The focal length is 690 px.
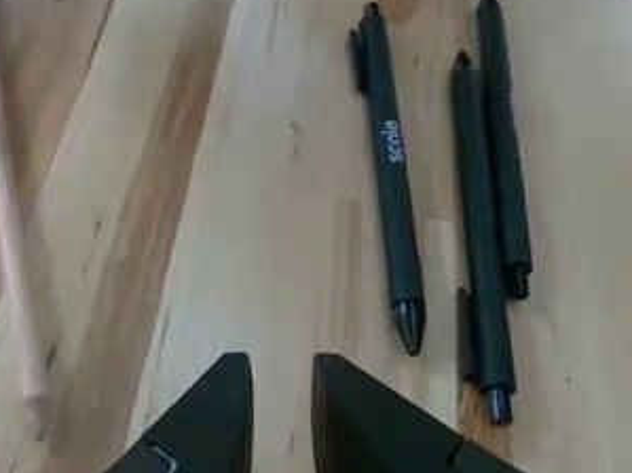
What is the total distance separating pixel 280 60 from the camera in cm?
25.5

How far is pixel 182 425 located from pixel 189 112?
0.171 metres

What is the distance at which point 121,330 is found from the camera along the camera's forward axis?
0.598ft

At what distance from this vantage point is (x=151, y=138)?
0.729 feet

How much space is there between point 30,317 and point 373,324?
0.096 metres

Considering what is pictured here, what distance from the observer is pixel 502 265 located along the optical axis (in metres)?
0.217

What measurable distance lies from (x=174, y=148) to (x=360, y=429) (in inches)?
6.34

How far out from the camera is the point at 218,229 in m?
0.208

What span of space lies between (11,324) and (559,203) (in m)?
0.180

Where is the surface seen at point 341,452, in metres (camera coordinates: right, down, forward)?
(0.003, 0.027, 0.085)

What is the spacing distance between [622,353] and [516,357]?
0.034 metres

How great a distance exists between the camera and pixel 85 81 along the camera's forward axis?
0.230 metres

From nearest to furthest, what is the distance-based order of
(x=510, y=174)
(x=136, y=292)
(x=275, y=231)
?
(x=136, y=292)
(x=275, y=231)
(x=510, y=174)

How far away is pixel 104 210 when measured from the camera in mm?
203

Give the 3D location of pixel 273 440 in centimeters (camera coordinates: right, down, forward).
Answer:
(-1.1, 5.2, 17.2)

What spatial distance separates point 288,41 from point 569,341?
0.144 meters

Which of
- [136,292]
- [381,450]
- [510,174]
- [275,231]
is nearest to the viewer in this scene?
[381,450]

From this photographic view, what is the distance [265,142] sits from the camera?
0.758ft

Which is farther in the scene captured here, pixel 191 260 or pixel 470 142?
pixel 470 142

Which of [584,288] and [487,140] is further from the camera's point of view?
[487,140]

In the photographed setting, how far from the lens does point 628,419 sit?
7.92 inches

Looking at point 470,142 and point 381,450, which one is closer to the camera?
point 381,450

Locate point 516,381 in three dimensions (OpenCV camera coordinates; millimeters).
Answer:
(54, 40, 195)
